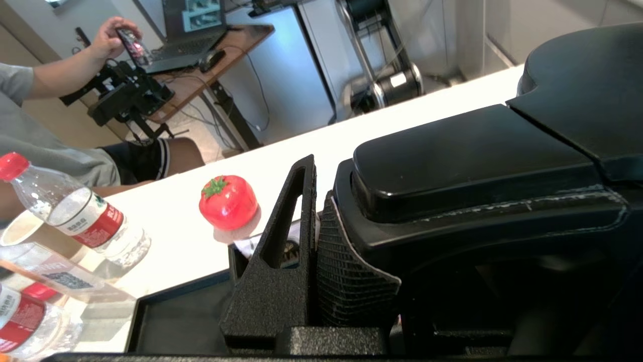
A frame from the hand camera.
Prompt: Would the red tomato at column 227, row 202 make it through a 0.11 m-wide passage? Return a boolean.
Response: True

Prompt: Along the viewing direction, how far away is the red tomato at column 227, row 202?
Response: 430 mm.

